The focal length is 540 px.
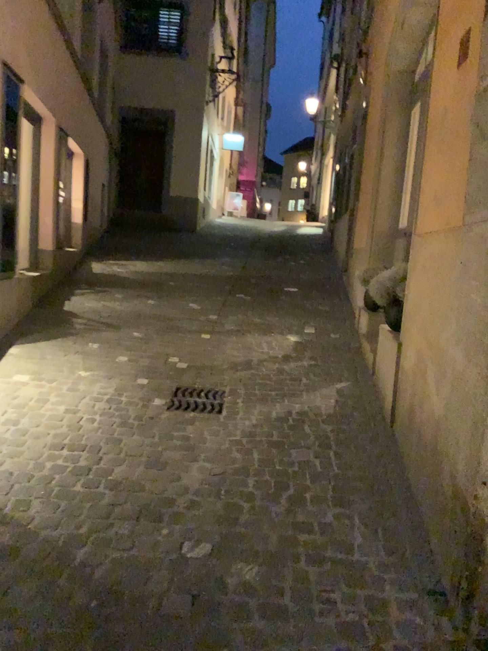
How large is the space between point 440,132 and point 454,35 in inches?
16.5

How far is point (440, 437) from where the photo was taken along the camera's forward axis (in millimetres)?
2238

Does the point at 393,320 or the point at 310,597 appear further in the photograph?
the point at 393,320

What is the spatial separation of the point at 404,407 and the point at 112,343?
2.57m

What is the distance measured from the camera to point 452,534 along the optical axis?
77.8 inches

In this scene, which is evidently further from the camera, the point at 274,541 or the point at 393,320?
the point at 393,320

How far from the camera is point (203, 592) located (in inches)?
75.1

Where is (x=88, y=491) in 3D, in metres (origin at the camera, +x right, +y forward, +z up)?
(-0.71, 2.48, -0.79)

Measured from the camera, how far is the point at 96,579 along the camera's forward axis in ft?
6.38

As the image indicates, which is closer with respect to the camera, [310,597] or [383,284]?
[310,597]

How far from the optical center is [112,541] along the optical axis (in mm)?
2152

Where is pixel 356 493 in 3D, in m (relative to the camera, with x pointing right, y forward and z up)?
(0.55, 2.62, -0.85)

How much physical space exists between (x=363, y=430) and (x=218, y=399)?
3.26ft

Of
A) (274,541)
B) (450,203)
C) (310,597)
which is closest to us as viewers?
(310,597)

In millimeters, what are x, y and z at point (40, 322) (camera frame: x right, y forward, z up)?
(-1842, 4930, -42)

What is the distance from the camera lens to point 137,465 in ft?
9.03

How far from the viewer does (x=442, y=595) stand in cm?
195

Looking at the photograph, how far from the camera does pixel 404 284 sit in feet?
10.9

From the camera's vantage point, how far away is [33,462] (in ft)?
8.81

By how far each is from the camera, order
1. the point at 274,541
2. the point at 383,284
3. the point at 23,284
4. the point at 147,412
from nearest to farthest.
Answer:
the point at 274,541 < the point at 147,412 < the point at 383,284 < the point at 23,284

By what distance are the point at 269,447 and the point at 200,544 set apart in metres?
0.94

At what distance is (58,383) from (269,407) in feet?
4.73

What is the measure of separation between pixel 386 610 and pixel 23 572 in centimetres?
130
